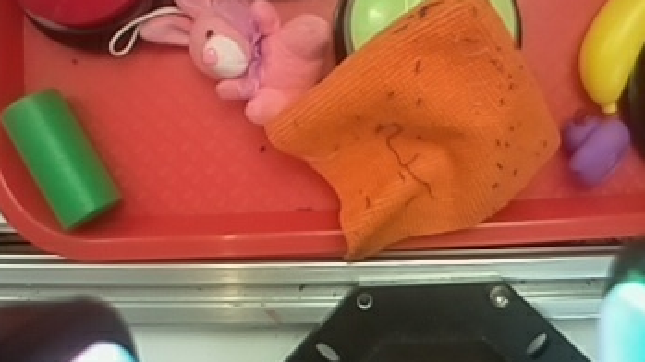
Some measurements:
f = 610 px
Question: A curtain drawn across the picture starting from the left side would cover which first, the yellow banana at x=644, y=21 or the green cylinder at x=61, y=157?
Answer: the green cylinder

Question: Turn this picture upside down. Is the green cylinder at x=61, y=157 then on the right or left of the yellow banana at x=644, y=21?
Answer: right

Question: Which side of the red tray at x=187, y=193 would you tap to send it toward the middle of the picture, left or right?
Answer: left

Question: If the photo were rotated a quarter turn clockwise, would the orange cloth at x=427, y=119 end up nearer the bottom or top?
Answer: bottom

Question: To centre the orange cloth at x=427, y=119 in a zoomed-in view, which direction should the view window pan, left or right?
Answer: right

